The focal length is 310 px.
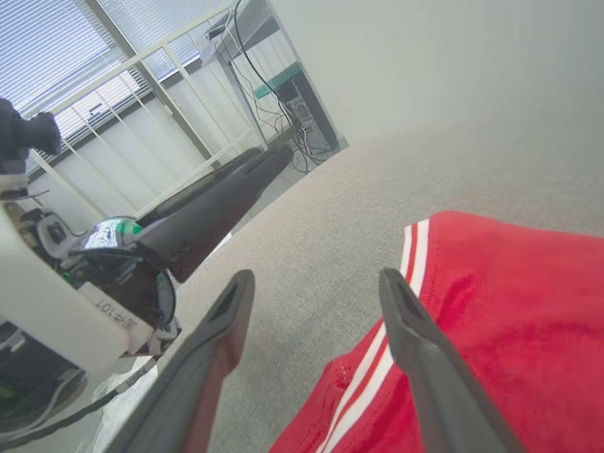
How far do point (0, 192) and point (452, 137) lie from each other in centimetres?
39.5

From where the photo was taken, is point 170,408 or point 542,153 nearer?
point 170,408

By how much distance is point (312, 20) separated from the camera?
2.887 feet

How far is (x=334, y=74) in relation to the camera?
0.949 m

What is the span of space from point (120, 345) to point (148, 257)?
31 millimetres

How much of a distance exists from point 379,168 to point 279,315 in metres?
0.244

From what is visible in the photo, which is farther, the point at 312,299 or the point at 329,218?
the point at 329,218

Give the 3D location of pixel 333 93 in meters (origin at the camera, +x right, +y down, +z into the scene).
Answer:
(0.100, -0.419, 1.007)

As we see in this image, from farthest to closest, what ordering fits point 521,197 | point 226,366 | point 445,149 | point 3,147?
point 445,149 > point 521,197 > point 3,147 > point 226,366

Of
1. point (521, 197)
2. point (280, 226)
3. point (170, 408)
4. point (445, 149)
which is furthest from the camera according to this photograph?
point (280, 226)

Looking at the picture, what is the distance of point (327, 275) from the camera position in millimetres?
274

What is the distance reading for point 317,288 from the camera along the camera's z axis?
268 mm

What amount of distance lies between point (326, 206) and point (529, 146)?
0.737ft

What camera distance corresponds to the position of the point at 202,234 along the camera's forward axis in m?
0.122

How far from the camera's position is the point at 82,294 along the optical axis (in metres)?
0.102

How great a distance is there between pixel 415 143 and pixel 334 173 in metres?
0.138

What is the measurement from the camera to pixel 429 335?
7.6cm

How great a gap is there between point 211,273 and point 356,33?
0.690 metres

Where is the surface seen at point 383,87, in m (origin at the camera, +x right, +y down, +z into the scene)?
(0.212, -0.361, 0.827)

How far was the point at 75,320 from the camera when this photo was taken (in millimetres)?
96

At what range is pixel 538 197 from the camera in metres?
0.202

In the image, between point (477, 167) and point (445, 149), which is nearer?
point (477, 167)

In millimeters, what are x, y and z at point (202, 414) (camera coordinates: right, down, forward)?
(-21, 40, 64)
